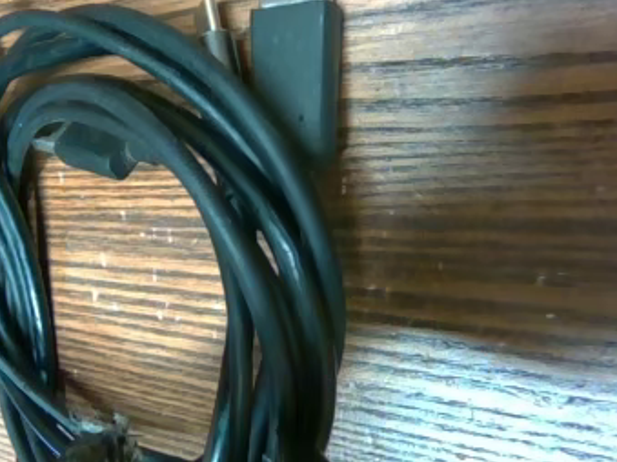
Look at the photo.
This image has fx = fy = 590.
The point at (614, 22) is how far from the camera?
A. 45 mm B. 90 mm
B.
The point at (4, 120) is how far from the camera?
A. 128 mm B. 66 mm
A.
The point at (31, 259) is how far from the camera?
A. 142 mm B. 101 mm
A.
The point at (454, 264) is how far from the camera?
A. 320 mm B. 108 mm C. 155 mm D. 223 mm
B.
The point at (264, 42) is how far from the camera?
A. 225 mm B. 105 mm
B.
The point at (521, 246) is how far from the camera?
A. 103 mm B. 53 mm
A.
